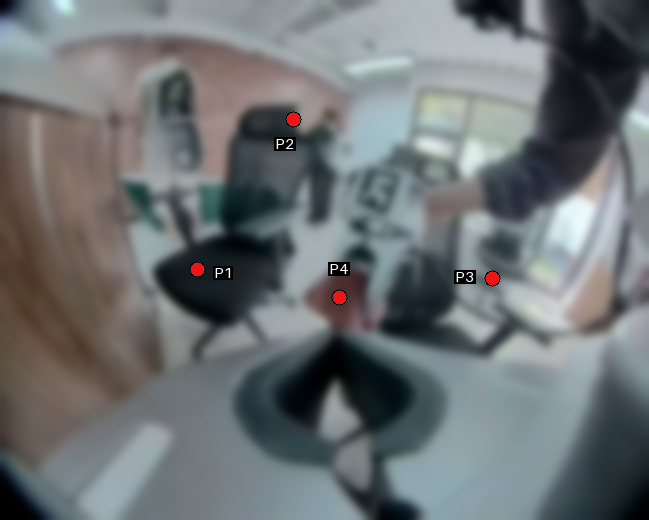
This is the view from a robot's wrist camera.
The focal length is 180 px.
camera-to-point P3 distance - 1.436 meters.
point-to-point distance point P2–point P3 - 2.252 meters.
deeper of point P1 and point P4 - Point P1.
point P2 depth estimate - 0.625 meters.
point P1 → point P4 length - 0.691 meters.
